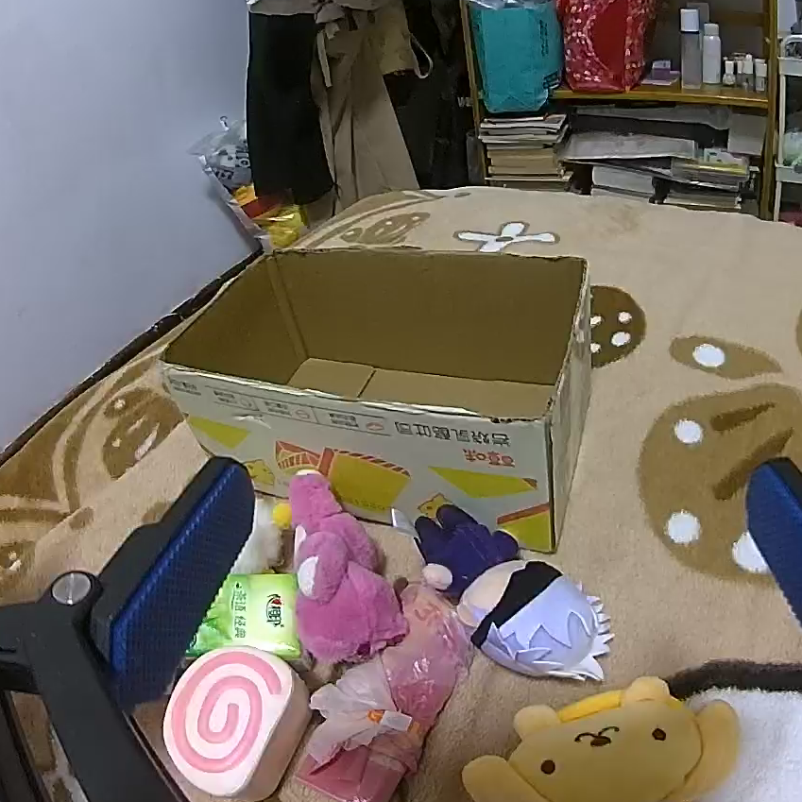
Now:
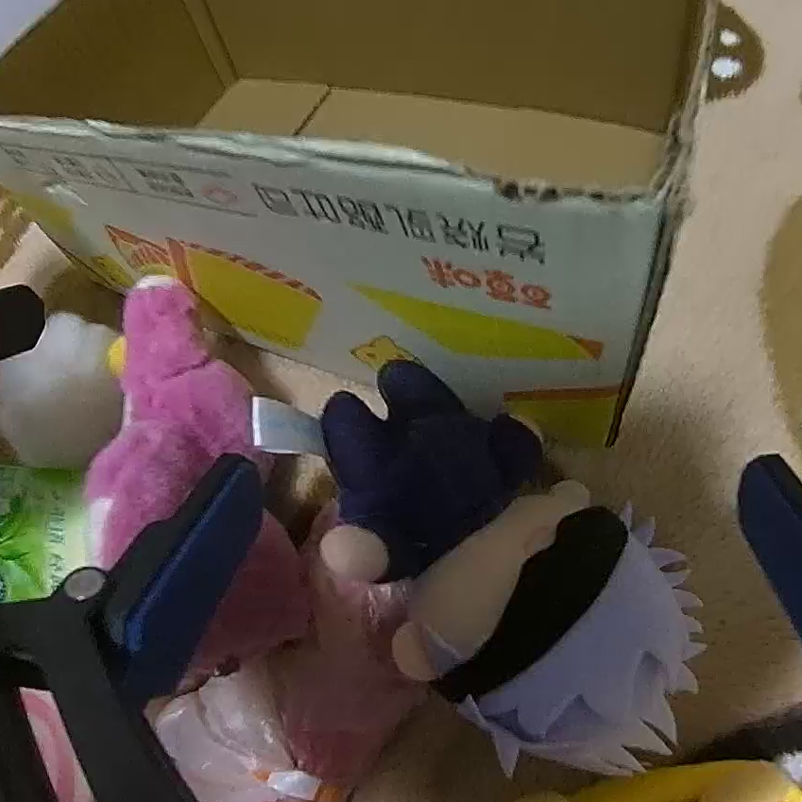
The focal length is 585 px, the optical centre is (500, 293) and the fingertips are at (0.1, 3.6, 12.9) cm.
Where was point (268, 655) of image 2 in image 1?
[383, 649]
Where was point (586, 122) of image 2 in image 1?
[519, 384]
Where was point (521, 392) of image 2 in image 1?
[505, 516]
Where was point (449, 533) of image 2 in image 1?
[476, 569]
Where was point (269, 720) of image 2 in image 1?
[381, 684]
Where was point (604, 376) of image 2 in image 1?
[540, 498]
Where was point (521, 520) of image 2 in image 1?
[509, 565]
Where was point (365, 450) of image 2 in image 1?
[436, 537]
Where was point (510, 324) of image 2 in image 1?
[498, 477]
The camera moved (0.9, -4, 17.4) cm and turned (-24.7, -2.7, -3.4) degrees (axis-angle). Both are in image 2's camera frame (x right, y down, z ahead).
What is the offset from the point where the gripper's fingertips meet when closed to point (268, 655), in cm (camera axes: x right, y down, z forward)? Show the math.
Same point in image 1: (383, 649)
Lens distortion: large, but it has little effect on this depth
Corrected for the turn = (383, 649) rotated by (24.7, 2.7, 3.4) degrees = (415, 354)
Parallax in y = 354 - 655 = -301 px
Pixels from centre = 354 - 293 = 61 px
Depth = (focal length · move down - pixels from centre · move ahead) / parallax = (585 · (-4) - 61 · 17.4) / (-301) = (-2340 - 1061.4) / (-301) = -3401.4 / (-301) = 11.3 cm
Right of the camera ≈ -5.6 cm
Down from the camera ≈ 8.7 cm
Offset = (right, down, depth) - fingertips = (-5.6, 8.7, 11.3) - (0.1, 3.6, 12.9) = (-5.7, 5.1, -1.6) cm
Between the fingers? no
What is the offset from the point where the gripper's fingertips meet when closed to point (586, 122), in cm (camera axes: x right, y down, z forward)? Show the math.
Same point in image 1: (519, 384)
Lens distortion: too large to triangulate
Estimated depth ≈ 24.3 cm
Right of the camera ≈ 3.7 cm
Down from the camera ≈ -7.4 cm
Offset = (right, down, depth) - fingertips = (3.7, -7.4, 24.3) - (0.1, 3.6, 12.9) = (3.6, -11.0, 11.4) cm
Between the fingers? no
